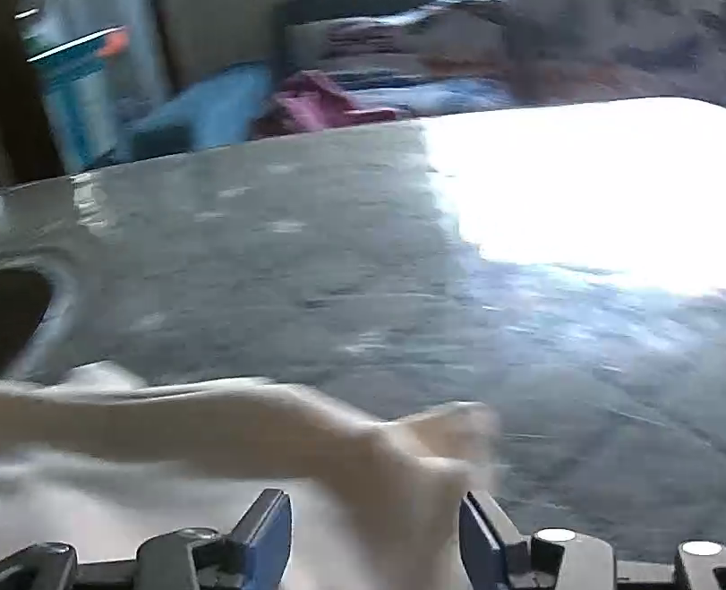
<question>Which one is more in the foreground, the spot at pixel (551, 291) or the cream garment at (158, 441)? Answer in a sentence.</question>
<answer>In the depth comparison of the spot at pixel (551, 291) and the cream garment at (158, 441), the closer one is the cream garment at (158, 441).</answer>
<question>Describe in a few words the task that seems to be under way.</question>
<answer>handling or folding cloth</answer>
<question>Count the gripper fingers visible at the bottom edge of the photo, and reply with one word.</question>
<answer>two</answer>
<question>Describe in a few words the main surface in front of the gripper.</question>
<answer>a shiny grey tabletop or counter</answer>
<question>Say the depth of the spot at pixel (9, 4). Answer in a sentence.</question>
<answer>The camera sees the spot at pixel (9, 4) at a depth of 2194 mm.</answer>
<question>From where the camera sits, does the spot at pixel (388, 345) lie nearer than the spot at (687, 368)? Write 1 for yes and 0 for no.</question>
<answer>0</answer>
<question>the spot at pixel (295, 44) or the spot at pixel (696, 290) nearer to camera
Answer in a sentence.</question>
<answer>In the comparison between the spot at pixel (295, 44) and the spot at pixel (696, 290), the closer to the camera is the spot at pixel (696, 290).</answer>
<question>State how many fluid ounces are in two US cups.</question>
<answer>16 fluid ounces</answer>
